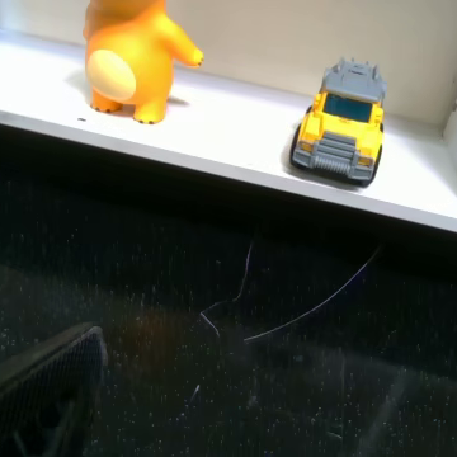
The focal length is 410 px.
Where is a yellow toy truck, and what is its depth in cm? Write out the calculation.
Location: (340, 133)
Endpoints: (308, 109), (383, 129)
Size in pixels = √((383 − 308)² + (129 − 109)²) = 78 px
Real size ≈ 5.4 cm
Depth = focal length × real size / size in pixels = 410 × 5.4 / 78 = 28.4 cm
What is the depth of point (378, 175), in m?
0.33
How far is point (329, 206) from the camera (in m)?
0.46
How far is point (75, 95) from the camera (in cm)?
35.5
